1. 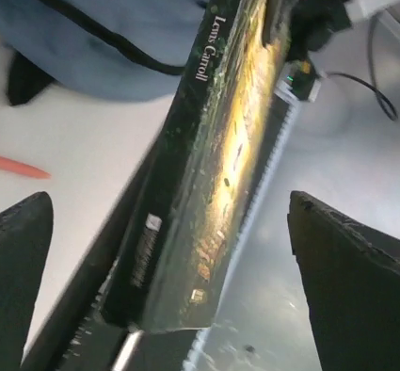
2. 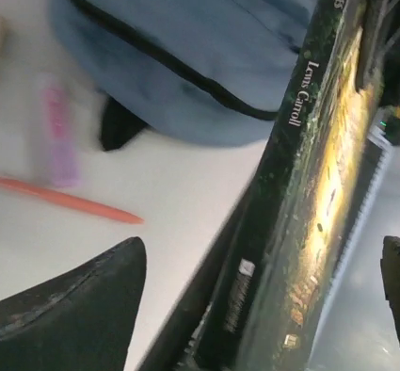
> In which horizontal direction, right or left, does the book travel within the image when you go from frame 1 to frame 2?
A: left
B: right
B
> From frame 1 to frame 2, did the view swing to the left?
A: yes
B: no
A
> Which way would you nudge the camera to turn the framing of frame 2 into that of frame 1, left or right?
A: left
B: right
B
